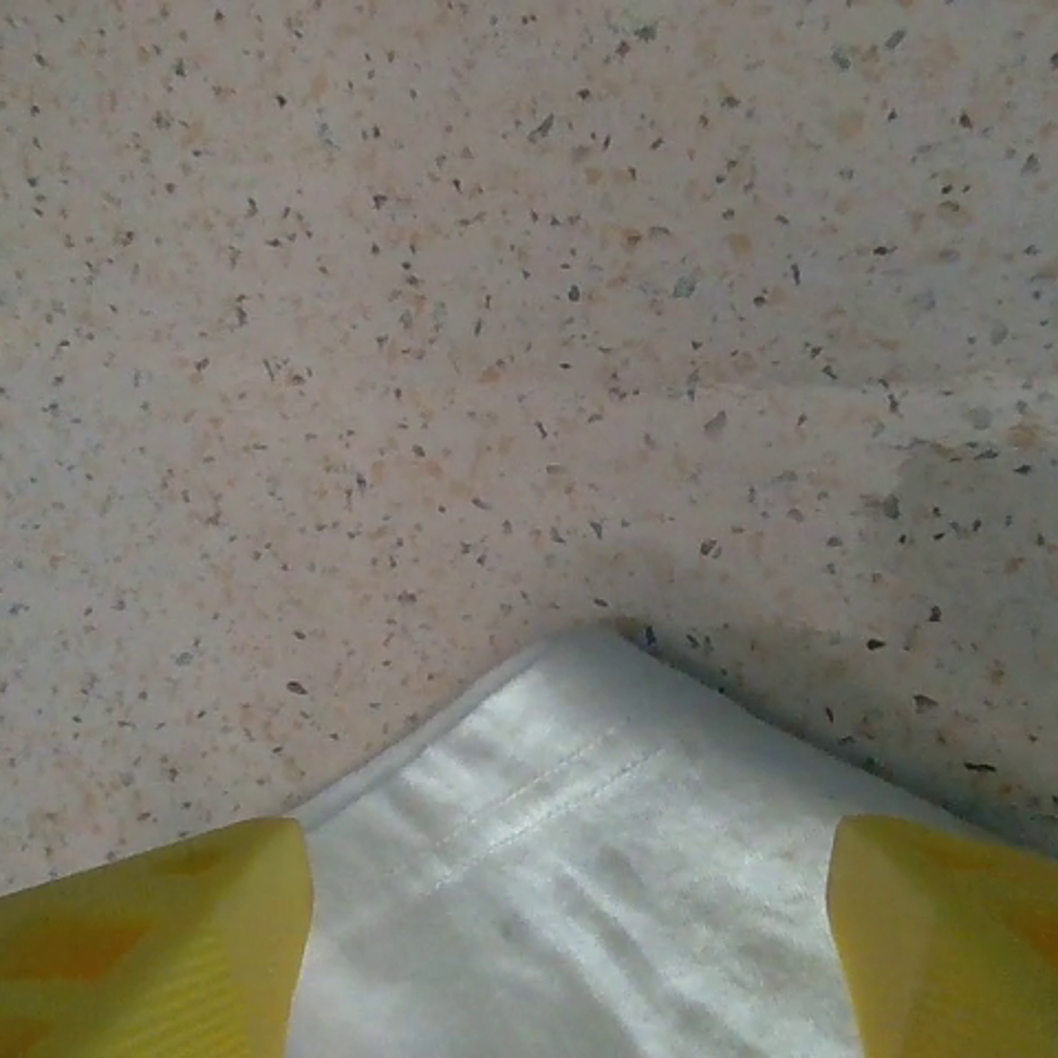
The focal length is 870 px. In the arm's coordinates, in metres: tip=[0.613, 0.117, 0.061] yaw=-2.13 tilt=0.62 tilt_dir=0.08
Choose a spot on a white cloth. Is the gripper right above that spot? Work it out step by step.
White cloth: pixel (578, 869)
Going straight down, the gripper lands at: (672, 773)
Offset right in the picture ≈ -0.015 m
Offset up in the picture ≈ -0.017 m
Picture right, in the arm's axes = (cos(yaw), sin(yaw)) = (cos(-2.13), sin(-2.13)) = (-0.531, -0.848)
Picture up, in the arm's axes = (-sin(yaw), cos(yaw)) = (0.848, -0.531)
Move = offset right × picture right + offset up × picture up = -0.015 × (-0.531, -0.848) + (-0.017) × (0.848, -0.531) = (-0.006, 0.022) m
Target = tip + move = (0.613, 0.117) + (-0.006, 0.022) = (0.607, 0.139) m
Distance to move = √((-0.006)² + 0.022²) = 0.023 m
Lined up (within 0.02 m)? 0.023 ≥ 0.02, so no
